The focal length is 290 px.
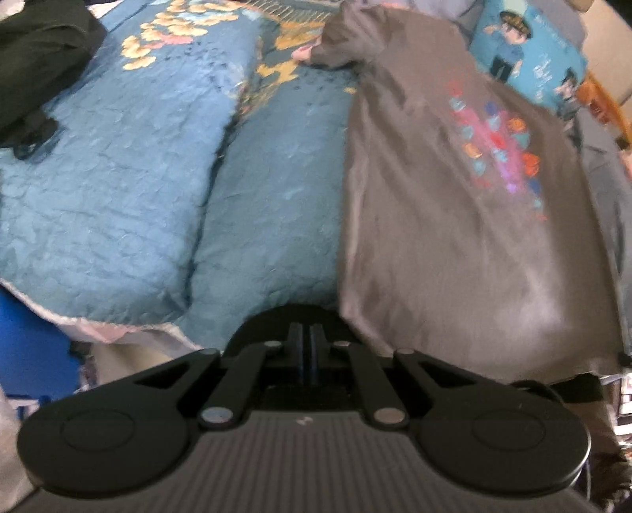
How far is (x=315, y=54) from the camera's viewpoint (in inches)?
13.83

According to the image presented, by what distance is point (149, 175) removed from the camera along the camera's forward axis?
0.814 feet

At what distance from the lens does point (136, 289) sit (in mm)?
242

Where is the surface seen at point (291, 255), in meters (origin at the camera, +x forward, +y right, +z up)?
(0.247, -0.010, 0.008)

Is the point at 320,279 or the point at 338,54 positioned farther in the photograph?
the point at 338,54

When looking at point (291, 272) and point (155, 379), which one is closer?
point (155, 379)

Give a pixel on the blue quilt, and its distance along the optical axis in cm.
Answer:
(118, 197), 23.1 cm

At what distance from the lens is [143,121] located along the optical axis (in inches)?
10.14

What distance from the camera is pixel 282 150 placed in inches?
11.40

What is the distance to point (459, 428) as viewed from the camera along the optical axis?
54 millimetres

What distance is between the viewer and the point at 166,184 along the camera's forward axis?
257 mm

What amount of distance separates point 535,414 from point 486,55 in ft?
2.662

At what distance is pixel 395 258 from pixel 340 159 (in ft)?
0.380

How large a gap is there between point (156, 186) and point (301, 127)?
0.164 meters

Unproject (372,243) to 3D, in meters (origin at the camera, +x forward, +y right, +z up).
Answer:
(0.254, 0.060, 0.019)

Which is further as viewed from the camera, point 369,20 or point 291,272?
point 369,20

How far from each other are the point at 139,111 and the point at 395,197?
286 millimetres

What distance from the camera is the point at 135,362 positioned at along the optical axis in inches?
20.12
